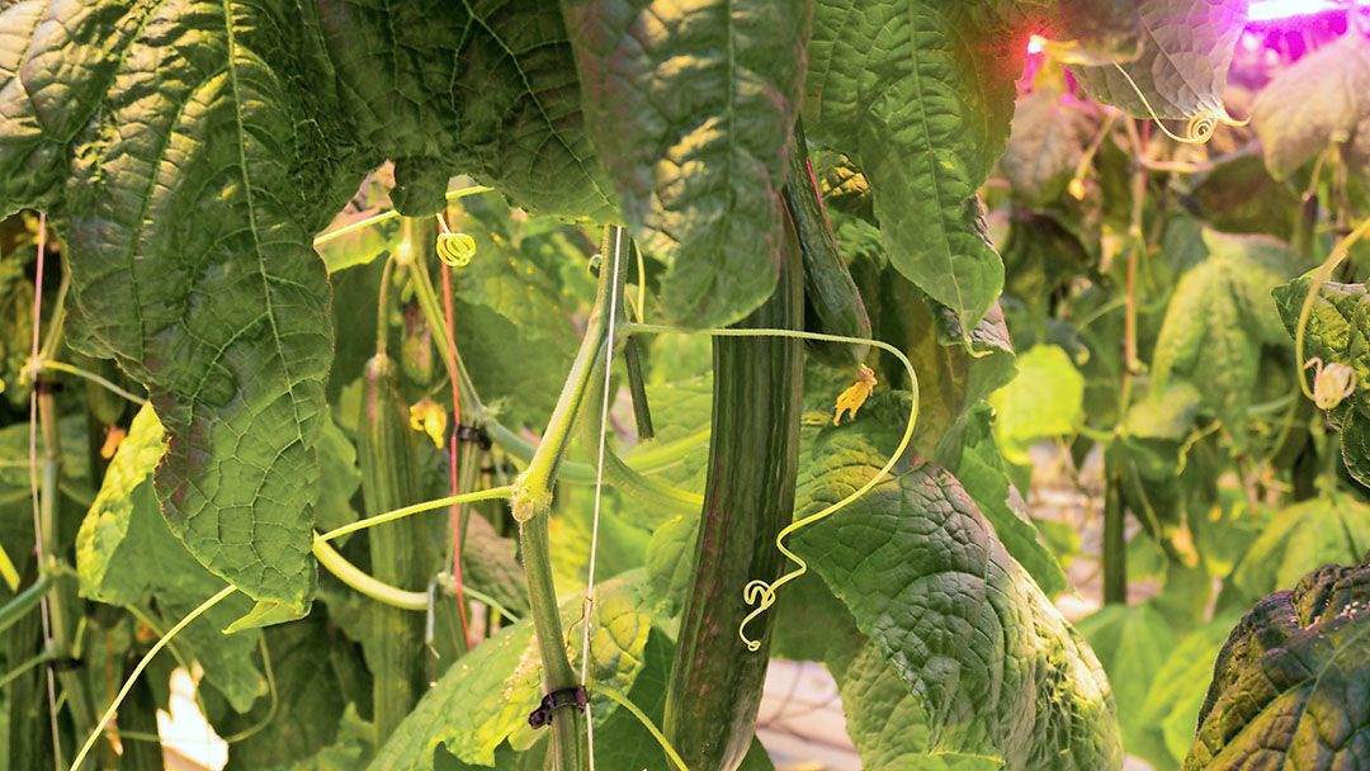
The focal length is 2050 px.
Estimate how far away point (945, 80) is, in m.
0.94
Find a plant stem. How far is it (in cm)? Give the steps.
Location: (62, 583)
Edges: (39, 387), (79, 734)
Span in the image = sqrt((79 - 39)^2 + (734 - 387)^2) = 349 px
Real span: about 24.6 cm
Distance = focal length * real span / span in the image = 2050 * 24.6 / 349 = 144.5 cm
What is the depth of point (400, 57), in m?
0.92
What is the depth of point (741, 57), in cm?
84.2
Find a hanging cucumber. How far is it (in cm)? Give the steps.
Location: (395, 535)
Edges: (387, 737), (404, 223)
Span in the image = sqrt((404 - 387)^2 + (737 - 223)^2) = 514 px
Real span: about 33.3 cm
Distance = focal length * real span / span in the image = 2050 * 33.3 / 514 = 132.8 cm
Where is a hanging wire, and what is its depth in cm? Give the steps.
Location: (452, 439)
Edges: (440, 212), (468, 648)
Span in the image = sqrt((468 - 440)^2 + (648 - 212)^2) = 437 px
Real span: about 28.7 cm
Distance = focal length * real span / span in the image = 2050 * 28.7 / 437 = 134.6 cm
